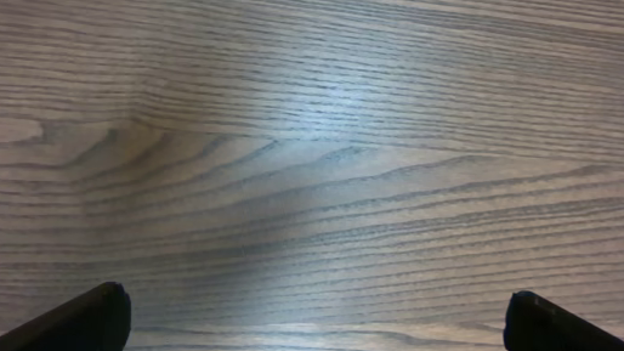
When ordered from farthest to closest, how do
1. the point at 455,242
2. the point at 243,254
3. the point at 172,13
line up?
the point at 455,242 > the point at 243,254 > the point at 172,13

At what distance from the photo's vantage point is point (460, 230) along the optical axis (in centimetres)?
27.0

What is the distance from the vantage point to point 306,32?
0.239 m

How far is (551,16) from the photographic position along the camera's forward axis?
261 millimetres

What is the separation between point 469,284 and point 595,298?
107mm

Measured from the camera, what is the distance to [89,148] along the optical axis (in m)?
0.229

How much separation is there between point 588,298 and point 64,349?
34.1cm

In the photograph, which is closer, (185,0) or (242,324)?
(185,0)

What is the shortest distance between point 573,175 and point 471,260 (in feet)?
0.320

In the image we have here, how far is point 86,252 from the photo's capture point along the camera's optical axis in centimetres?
23.6

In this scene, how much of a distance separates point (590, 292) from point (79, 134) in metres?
0.367

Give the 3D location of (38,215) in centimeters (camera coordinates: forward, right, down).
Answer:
(22.9, -15.8, 2.3)

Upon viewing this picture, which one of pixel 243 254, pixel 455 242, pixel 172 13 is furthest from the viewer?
pixel 455 242

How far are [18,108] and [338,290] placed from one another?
218mm

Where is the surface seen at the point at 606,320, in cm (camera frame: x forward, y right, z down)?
(29.8, 22.7, 11.1)

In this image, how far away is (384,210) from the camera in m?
0.260

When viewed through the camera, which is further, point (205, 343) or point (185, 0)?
point (205, 343)

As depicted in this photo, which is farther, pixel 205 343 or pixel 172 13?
pixel 205 343

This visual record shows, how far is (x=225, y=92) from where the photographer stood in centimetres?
23.6

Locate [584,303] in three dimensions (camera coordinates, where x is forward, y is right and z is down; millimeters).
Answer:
(293, 206, 96)

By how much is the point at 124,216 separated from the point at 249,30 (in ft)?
0.437

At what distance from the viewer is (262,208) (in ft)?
0.814

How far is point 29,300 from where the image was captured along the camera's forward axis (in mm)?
234
